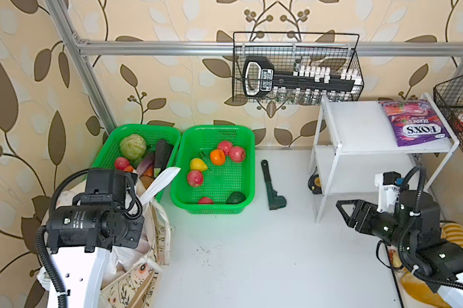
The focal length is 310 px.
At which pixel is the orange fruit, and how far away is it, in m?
(218, 158), 1.136 m
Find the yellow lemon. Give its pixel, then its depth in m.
(196, 164), 1.110 m
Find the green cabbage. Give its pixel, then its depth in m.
(133, 146), 1.119 m
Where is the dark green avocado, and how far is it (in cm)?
(234, 198), 99.1 cm
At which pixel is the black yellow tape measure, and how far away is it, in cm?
(314, 183), 108.0 cm
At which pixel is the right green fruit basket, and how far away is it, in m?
(214, 166), 1.163 m
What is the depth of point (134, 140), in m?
1.132
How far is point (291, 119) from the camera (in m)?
1.158
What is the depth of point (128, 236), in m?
0.612
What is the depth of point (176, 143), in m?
1.113
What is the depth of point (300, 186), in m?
1.096
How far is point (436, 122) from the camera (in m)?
0.792
